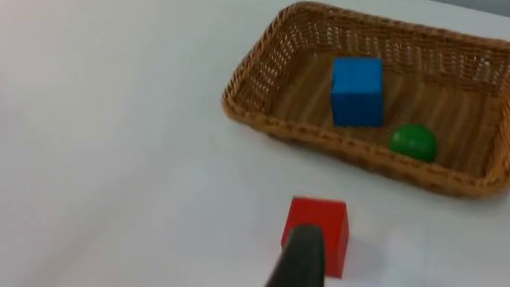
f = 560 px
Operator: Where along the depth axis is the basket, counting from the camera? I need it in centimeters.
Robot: 61.0 cm
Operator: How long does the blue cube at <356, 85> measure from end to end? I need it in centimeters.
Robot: 7.0 cm
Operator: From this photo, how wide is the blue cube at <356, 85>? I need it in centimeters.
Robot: 4.9 cm
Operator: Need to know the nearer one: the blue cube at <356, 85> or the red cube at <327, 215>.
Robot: The red cube
